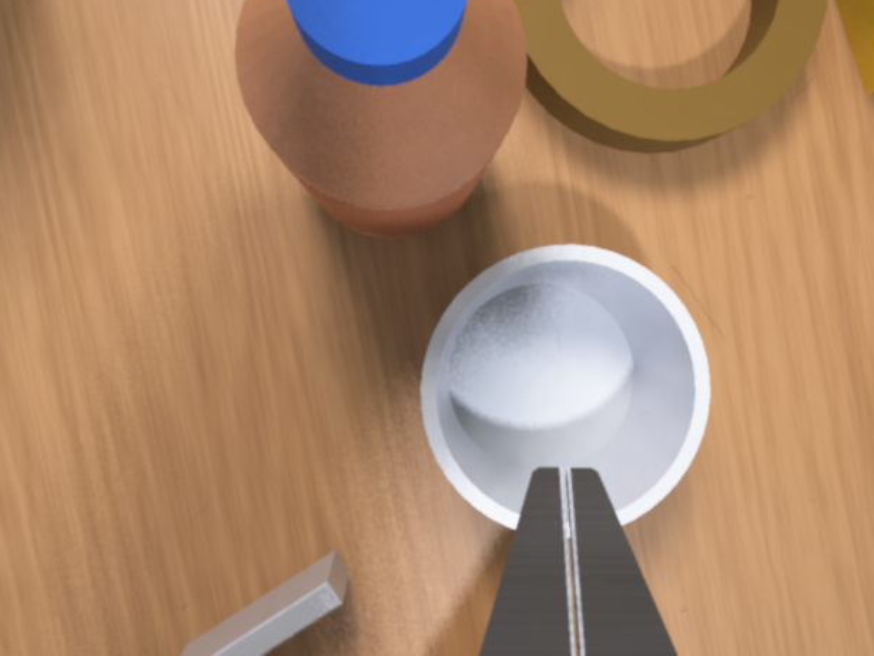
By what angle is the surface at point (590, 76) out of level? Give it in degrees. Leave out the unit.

0

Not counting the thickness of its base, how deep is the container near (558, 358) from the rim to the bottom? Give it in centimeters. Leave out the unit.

5

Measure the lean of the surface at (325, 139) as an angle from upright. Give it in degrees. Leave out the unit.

31

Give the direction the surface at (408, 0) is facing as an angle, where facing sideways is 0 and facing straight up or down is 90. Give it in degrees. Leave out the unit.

90

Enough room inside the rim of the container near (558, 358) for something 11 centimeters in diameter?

No.

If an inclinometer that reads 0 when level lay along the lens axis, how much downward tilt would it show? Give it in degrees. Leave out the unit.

87

